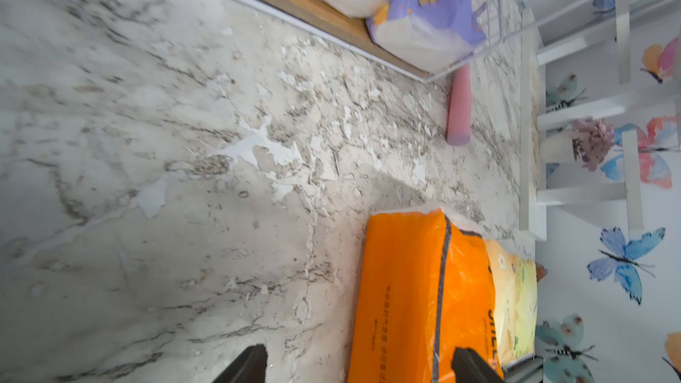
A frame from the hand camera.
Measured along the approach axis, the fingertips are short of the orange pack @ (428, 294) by 0.047 m.
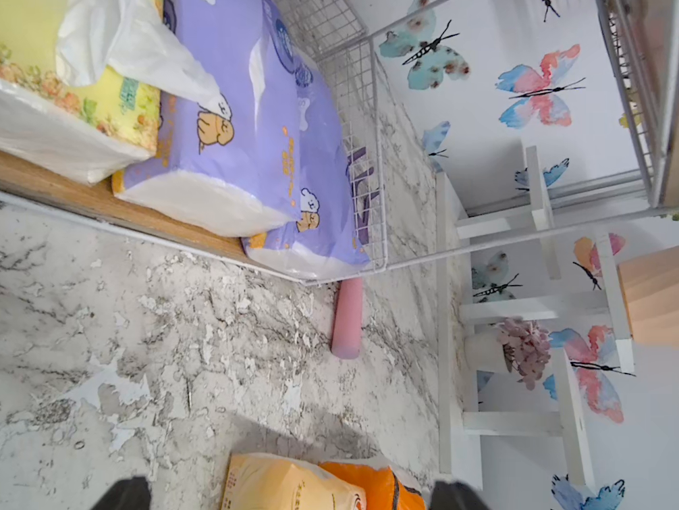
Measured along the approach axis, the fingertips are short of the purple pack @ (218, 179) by 0.143 m.
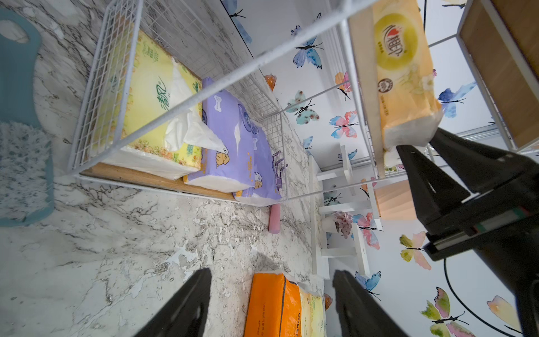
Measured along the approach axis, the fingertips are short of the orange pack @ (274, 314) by 0.114 m.
